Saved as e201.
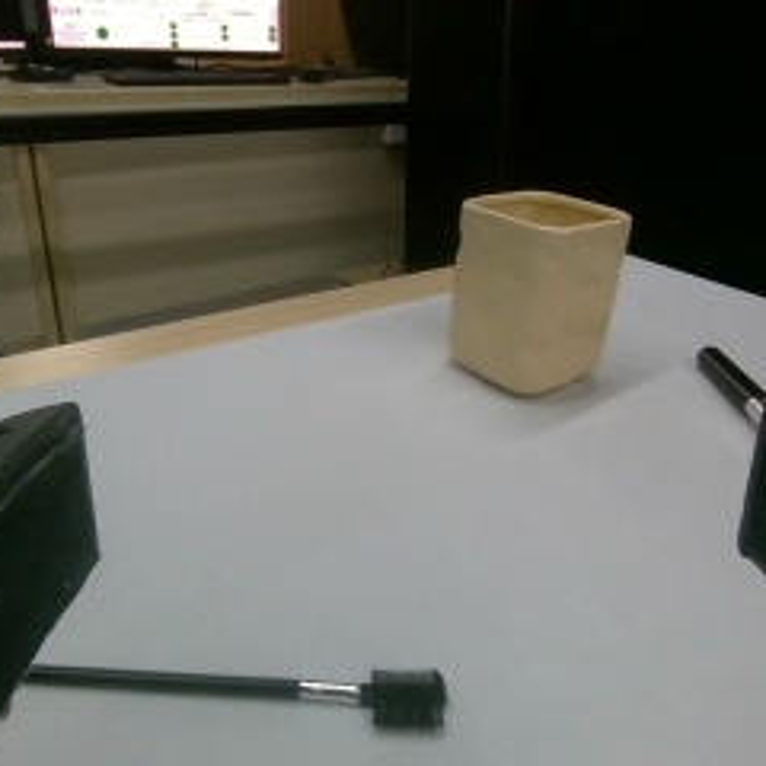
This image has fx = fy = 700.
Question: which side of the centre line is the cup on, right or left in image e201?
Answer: Right

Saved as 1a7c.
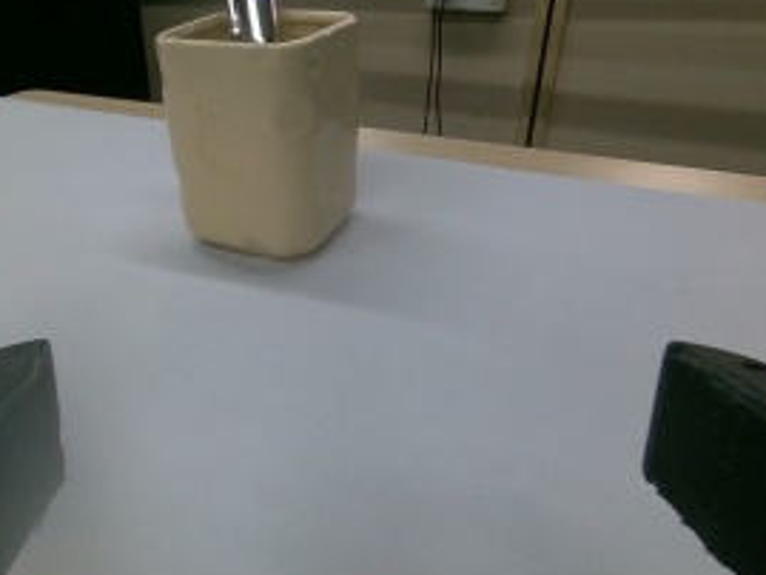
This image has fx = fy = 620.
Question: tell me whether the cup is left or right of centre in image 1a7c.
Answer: Left

